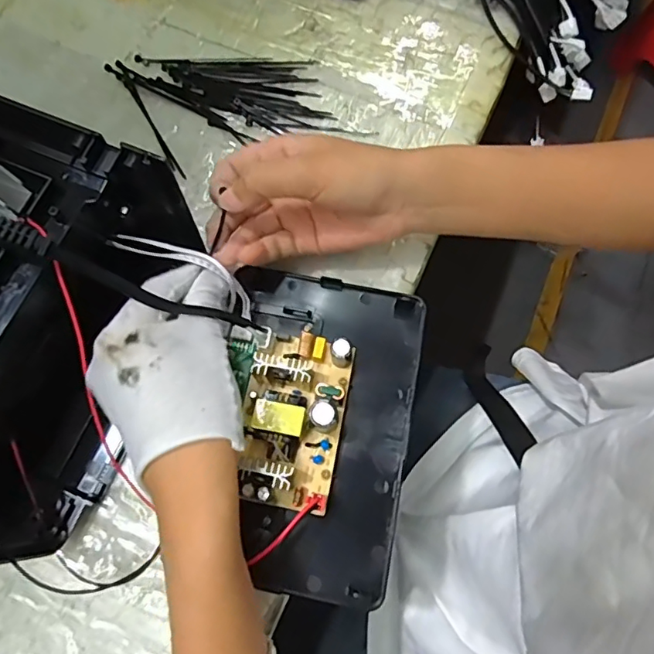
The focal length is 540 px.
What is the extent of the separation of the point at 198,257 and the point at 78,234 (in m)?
0.071

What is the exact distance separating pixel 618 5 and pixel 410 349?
36.5cm

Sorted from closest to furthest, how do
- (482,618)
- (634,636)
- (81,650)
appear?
(634,636), (81,650), (482,618)

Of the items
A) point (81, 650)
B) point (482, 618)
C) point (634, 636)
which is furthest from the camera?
point (482, 618)

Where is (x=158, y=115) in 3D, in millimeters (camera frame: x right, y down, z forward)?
(-127, -160, 410)

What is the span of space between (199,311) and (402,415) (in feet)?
0.450

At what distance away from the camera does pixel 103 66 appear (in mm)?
422

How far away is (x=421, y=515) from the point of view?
0.484 metres

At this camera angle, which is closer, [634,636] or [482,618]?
[634,636]

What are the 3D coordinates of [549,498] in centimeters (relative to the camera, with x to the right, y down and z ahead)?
(13.4, 10.3, 32.7)

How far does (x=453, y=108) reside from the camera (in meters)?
0.413

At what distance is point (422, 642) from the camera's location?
410 mm

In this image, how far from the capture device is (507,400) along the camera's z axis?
0.513 meters

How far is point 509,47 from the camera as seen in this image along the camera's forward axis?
0.432 m

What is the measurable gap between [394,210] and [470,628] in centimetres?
30.0

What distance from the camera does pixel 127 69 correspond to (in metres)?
0.420

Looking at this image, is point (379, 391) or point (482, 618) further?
point (482, 618)

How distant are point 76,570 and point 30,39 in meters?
0.396

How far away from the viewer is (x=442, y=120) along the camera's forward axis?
0.409 metres

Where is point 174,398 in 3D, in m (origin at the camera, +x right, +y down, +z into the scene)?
(-0.070, 0.033, 0.247)

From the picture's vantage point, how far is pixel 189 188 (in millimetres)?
394

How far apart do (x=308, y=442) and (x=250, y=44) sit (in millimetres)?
316

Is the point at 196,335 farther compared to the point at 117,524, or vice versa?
the point at 117,524
